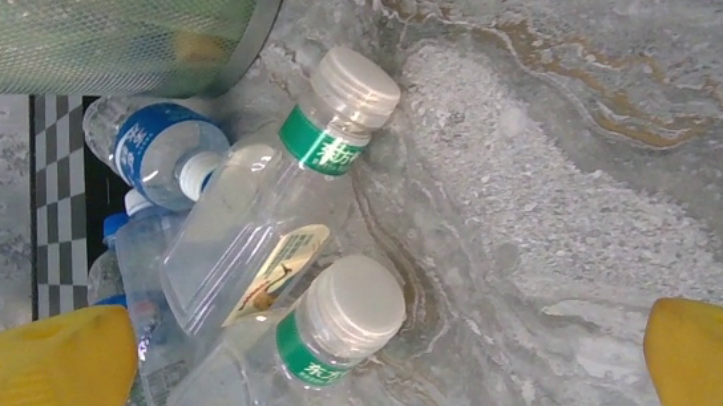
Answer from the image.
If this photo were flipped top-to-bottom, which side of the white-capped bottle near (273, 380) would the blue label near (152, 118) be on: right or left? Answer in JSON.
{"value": "left"}
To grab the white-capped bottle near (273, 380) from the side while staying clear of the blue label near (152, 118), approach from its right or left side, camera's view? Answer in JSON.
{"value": "right"}
